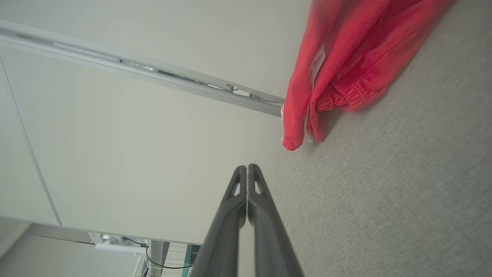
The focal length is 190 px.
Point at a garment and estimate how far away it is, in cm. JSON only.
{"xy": [346, 69], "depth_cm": 18.2}
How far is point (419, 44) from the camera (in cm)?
14.8
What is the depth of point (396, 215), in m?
0.140
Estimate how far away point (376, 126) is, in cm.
17.4
